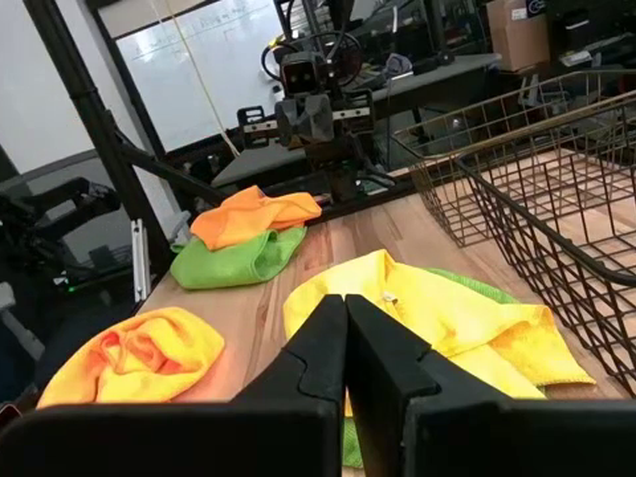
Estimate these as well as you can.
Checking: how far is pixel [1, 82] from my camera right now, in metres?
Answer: 2.357 m or so.
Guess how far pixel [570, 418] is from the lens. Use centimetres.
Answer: Approximately 3.6 cm.
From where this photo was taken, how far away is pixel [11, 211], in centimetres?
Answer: I'd say 77.2 cm.
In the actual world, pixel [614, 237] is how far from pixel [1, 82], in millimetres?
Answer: I get 2962 mm.
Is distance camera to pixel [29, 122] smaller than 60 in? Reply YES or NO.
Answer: NO
